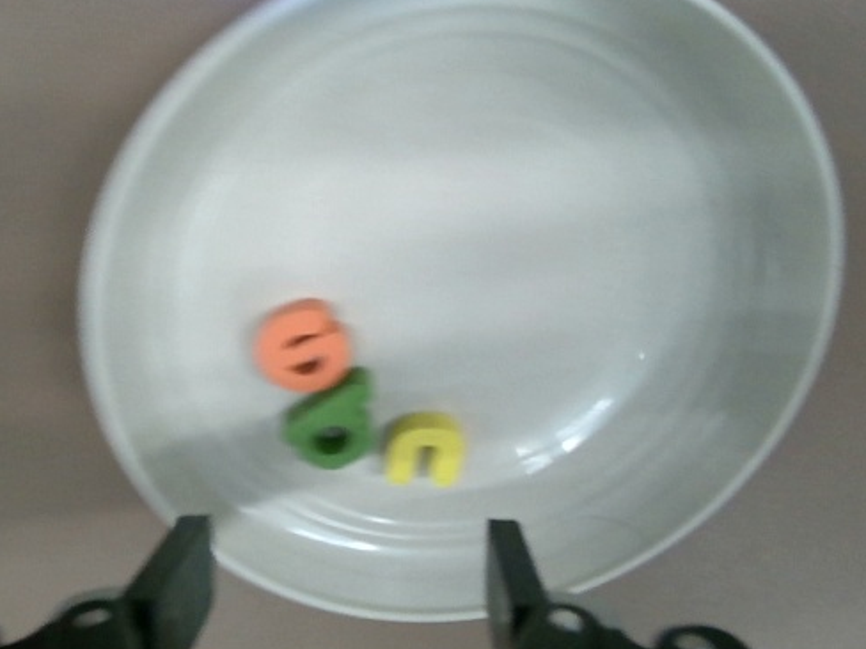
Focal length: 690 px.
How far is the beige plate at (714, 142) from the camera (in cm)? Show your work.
Physical span ≈ 19.5 cm
Opposite edges: (85, 371), (835, 184)
Span in the image = √((835 − 85)² + (371 − 184)²) = 773 px
Depth = focal length × physical span ÷ span in the image = 690 × 19.5 ÷ 773 = 17.4 cm
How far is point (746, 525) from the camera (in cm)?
25.8
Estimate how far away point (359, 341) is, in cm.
20.1
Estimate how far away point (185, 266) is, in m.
0.180
